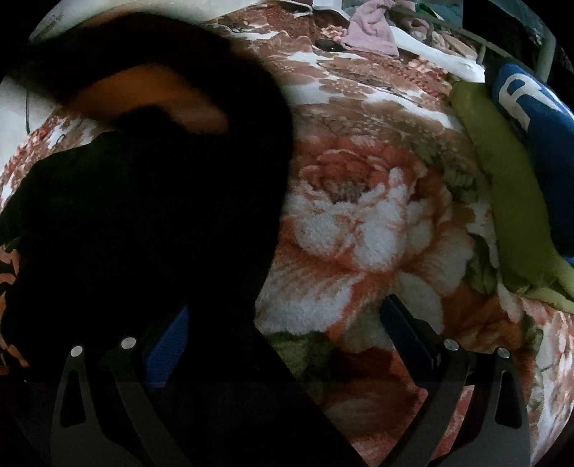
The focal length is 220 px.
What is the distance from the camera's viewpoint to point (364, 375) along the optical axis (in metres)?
0.08

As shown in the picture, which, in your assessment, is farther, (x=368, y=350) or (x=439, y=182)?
(x=439, y=182)

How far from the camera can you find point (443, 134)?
0.20 metres

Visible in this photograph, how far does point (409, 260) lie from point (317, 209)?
0.215 ft

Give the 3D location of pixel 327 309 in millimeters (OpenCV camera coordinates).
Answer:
(18, 36, 104)

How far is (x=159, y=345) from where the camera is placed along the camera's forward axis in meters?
0.06

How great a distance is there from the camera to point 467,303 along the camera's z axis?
10.1 centimetres

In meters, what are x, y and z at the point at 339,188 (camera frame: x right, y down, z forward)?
(0.033, -0.033, 0.145)

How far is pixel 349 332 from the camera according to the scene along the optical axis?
9.7 cm

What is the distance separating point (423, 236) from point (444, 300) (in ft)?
0.14

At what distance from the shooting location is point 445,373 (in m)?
0.05

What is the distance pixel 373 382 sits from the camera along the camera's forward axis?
0.269 ft

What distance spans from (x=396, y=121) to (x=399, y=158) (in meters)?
0.08

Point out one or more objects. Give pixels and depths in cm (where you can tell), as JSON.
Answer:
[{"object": "pink cloth", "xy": [373, 32]}, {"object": "green cloth", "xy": [509, 200]}, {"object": "floral blanket", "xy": [358, 215], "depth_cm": 13.2}, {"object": "black garment", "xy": [143, 215]}]

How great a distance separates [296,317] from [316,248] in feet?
0.13

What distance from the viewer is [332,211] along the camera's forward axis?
0.14 meters

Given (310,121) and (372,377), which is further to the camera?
(310,121)

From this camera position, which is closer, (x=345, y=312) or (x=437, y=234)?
(x=345, y=312)
